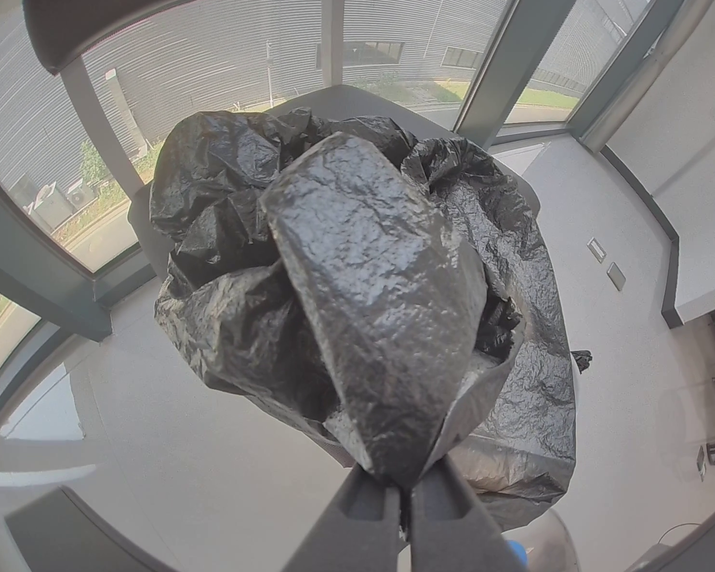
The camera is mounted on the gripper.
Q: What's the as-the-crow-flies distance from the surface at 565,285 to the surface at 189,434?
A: roughly 127.2 cm
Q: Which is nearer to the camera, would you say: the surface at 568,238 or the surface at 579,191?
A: the surface at 568,238
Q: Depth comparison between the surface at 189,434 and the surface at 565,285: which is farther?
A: the surface at 565,285
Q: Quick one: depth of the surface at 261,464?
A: roughly 47.8 cm
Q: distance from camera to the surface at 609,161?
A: roughly 140.8 cm
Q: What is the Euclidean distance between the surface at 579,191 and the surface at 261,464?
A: roughly 188.2 cm
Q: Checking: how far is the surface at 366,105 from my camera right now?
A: roughly 31.0 cm
